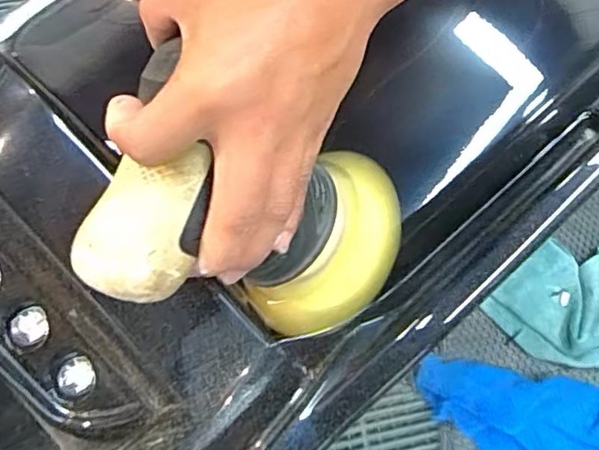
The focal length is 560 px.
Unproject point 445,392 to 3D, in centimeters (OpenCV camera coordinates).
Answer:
(19.4, 21.1, 73.1)

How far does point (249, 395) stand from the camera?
35.4 centimetres

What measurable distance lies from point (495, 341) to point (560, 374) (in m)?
0.095

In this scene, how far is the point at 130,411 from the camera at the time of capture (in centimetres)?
40.6

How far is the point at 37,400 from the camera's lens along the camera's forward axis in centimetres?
42.5

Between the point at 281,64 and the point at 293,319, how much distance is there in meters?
0.172

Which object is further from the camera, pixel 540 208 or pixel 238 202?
pixel 540 208

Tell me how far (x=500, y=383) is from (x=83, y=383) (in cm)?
50.3

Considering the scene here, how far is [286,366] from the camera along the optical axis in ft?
1.167

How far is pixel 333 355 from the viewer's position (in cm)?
34.9

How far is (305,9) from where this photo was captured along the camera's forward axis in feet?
0.736

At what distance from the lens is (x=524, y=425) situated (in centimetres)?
68.7

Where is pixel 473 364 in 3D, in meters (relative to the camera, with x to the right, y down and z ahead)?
(0.233, 0.180, 0.736)

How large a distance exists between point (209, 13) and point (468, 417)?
636 millimetres

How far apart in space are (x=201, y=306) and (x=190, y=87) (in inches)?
6.50

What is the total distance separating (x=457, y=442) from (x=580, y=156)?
0.501 meters

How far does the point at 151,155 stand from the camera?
0.240 metres

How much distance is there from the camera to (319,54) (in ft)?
0.763

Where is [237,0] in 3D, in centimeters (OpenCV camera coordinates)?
(-2.3, -9.0, 22.1)

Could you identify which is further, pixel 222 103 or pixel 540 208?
pixel 540 208
